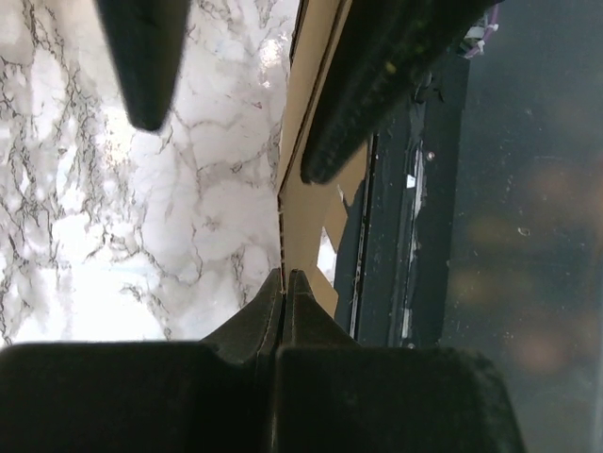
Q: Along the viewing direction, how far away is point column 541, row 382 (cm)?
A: Roughly 55.1 cm from the viewpoint.
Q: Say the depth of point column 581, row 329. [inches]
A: The depth is 23.0 in.
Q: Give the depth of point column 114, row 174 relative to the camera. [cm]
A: 33.1 cm from the camera.
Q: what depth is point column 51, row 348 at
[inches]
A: About 1.3 in from the camera.
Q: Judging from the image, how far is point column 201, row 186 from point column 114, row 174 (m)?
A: Somewhere around 0.077 m.
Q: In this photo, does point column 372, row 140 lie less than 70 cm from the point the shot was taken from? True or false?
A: true
